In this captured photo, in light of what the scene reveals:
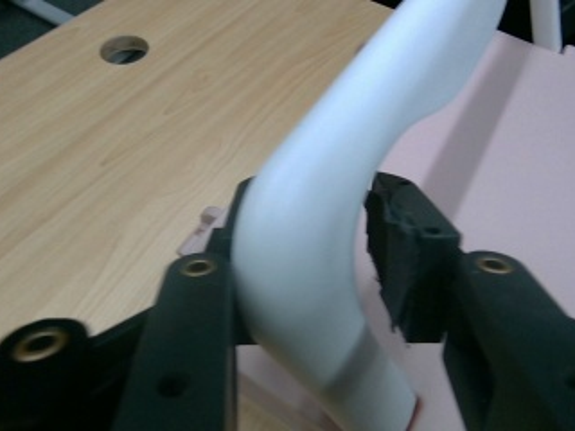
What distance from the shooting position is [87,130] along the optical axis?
34.7 cm

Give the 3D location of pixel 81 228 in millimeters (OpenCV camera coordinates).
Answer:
(-154, 10, 294)

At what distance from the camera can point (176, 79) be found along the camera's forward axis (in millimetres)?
387

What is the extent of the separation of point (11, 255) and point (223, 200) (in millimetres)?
155

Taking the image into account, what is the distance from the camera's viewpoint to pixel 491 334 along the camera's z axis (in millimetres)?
60

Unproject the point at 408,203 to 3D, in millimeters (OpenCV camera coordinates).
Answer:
(29, -3, 93)

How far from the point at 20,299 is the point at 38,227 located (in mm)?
56

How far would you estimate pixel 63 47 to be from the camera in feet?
1.333

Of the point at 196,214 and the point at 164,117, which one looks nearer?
the point at 196,214

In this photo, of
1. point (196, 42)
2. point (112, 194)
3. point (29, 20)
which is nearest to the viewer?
point (112, 194)

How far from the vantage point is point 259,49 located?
1.376 ft

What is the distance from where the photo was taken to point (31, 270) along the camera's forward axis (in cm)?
27.5

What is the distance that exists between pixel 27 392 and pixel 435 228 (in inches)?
2.96

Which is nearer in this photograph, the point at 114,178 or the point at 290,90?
the point at 114,178

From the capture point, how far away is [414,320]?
8.4cm

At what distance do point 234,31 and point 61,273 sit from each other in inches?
12.25

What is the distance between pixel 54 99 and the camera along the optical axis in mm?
365

